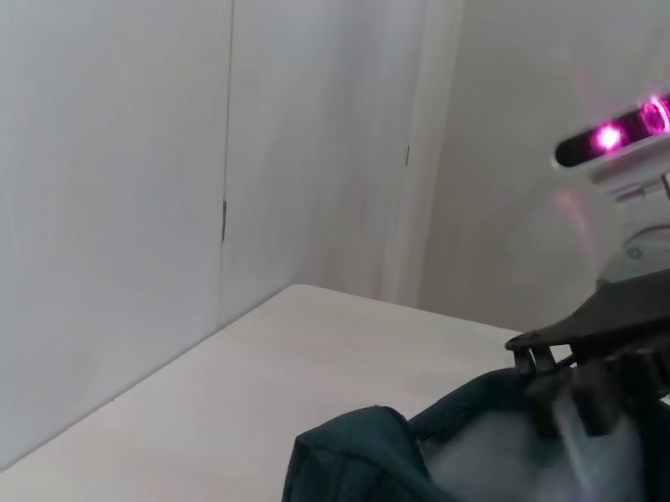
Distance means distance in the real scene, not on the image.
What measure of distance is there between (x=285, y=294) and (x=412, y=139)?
64.1cm

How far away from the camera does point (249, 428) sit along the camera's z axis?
0.540 meters

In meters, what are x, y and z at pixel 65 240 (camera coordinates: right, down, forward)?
(-0.186, -0.010, 0.455)

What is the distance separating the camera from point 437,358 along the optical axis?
722 mm

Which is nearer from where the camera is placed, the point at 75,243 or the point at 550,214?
the point at 75,243

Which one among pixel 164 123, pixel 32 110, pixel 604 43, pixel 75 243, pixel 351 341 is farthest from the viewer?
pixel 604 43

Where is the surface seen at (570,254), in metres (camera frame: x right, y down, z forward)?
(0.605, 0.002, 1.608)

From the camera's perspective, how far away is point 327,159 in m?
0.907

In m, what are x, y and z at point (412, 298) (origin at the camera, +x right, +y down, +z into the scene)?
(0.231, 0.122, 1.738)

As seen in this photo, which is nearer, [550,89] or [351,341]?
[351,341]

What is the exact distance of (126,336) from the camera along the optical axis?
549mm

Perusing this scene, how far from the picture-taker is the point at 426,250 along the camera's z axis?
69.36 inches

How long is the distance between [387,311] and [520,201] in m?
0.911

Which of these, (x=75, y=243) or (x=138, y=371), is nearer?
(x=75, y=243)

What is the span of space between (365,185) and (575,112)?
0.706m

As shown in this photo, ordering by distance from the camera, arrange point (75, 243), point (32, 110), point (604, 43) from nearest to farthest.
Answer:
point (32, 110), point (75, 243), point (604, 43)

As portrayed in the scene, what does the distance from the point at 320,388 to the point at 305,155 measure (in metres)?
0.331

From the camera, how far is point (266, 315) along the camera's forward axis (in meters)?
0.772

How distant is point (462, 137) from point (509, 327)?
523mm

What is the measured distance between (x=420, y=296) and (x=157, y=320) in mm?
1281

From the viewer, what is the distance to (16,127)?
15.49 inches

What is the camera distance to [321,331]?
2.463 feet

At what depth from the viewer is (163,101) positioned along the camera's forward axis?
525 millimetres
